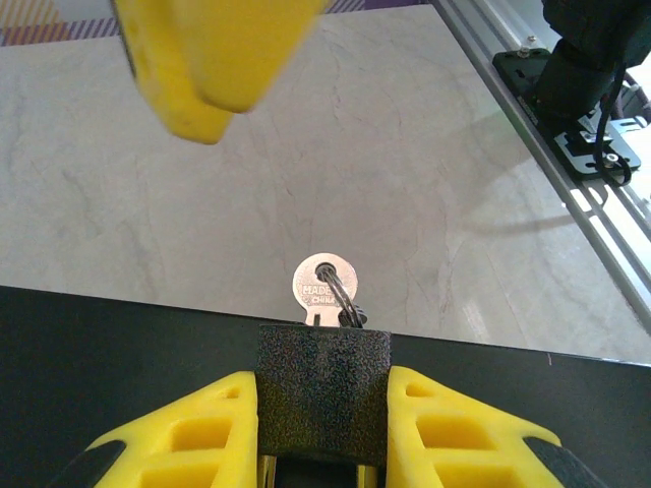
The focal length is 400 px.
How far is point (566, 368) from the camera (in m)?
0.12
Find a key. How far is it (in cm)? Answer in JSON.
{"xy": [312, 294], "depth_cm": 10.2}
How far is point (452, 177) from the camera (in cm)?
38.0
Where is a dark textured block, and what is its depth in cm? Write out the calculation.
Location: (321, 376)
Edge pixels: (318, 459), (325, 328)
Size in pixels = √((325 − 318)² + (459 − 328)²) = 131 px
Actual size ≈ 2.7 cm
Distance = focal length × actual size ÷ size in pixels = 400 × 2.7 ÷ 131 = 8.2 cm
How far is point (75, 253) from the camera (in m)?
0.34
